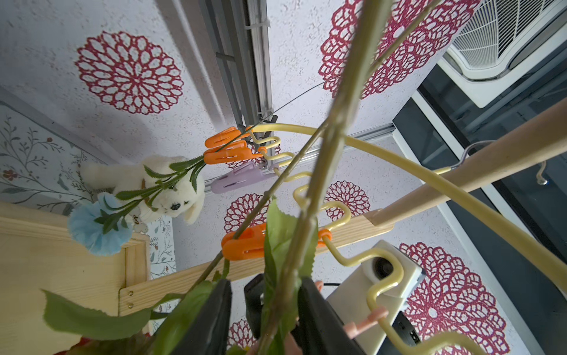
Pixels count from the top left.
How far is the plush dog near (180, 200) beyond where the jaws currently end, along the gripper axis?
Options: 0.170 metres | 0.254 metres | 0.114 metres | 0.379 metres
0.254 metres
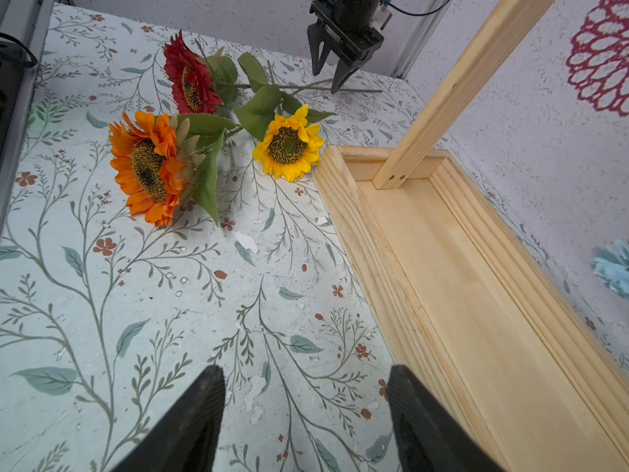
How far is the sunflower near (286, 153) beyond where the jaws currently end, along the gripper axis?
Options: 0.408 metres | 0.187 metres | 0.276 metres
0.276 metres
